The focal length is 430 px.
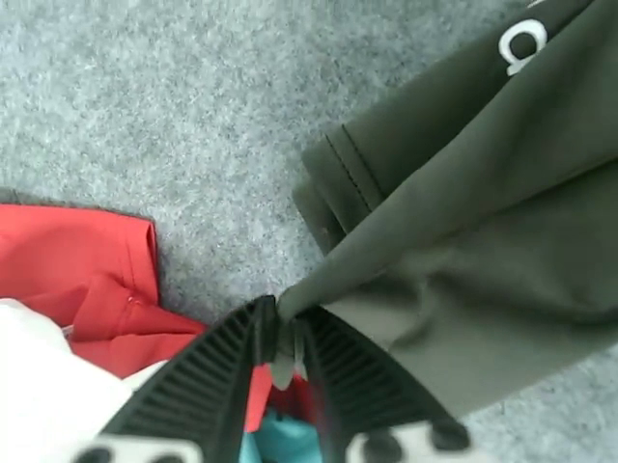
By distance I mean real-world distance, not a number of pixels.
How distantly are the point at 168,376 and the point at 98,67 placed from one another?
5.52 inches

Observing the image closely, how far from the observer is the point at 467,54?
0.138 m

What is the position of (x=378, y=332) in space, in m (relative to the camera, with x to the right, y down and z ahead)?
(0.024, 0.034, 0.148)

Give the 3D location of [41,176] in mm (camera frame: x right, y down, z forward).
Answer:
(-118, -25, 194)

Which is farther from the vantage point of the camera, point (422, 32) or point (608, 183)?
point (422, 32)

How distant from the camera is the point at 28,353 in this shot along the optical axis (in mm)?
140

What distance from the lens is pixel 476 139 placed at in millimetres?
126

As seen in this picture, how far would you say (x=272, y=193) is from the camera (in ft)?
0.553

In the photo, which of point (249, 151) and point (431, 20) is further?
point (249, 151)

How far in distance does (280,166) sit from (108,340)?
96 millimetres

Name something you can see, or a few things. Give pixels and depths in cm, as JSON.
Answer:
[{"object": "dark olive shirt", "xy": [463, 222], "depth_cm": 13.6}, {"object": "red shirt", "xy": [78, 271], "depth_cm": 19.1}, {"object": "grey table", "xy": [146, 107], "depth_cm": 17.5}]

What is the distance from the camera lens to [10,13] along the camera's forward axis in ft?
0.598

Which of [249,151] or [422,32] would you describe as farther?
[249,151]

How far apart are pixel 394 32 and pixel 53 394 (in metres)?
0.161

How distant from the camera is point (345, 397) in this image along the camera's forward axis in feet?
0.280

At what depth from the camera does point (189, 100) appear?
170mm

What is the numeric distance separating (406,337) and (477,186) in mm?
55

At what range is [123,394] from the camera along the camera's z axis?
5.17 inches
